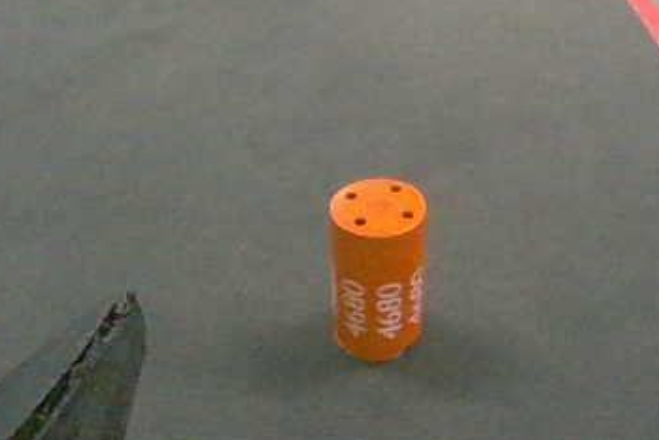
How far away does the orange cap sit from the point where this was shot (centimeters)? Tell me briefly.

The range from the camera to the orange cap is 34.3 centimeters.

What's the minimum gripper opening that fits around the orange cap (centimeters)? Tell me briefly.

Side to side, the width of the orange cap is about 4.2 centimeters.

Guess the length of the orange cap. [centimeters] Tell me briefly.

In real life, the orange cap is about 9.0 centimeters long.

